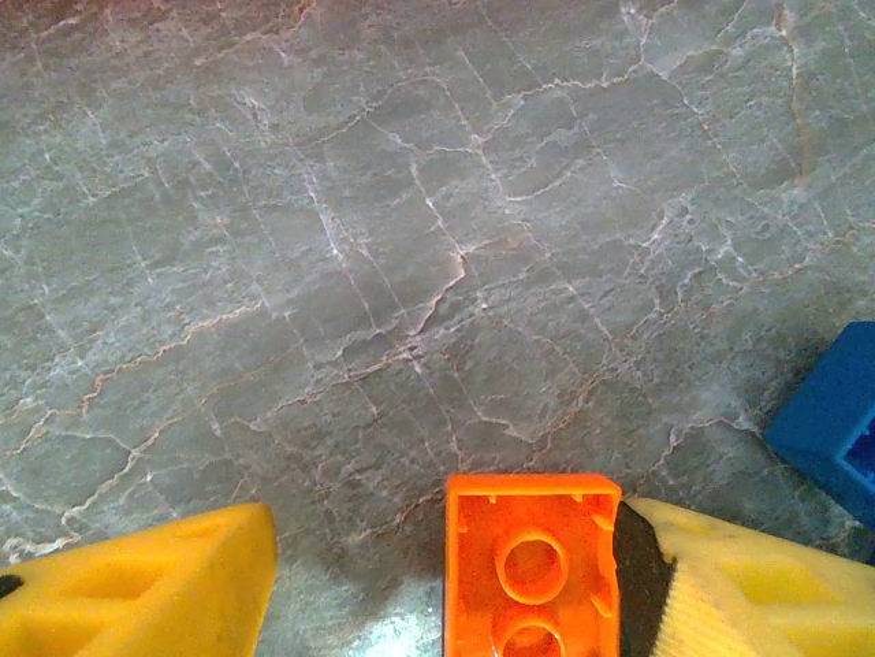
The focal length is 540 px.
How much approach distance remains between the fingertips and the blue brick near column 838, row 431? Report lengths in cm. 0.9 centimeters
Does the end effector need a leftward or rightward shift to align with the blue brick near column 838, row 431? right
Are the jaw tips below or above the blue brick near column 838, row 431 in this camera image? below
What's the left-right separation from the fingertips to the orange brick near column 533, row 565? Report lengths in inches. right 0.7 inches
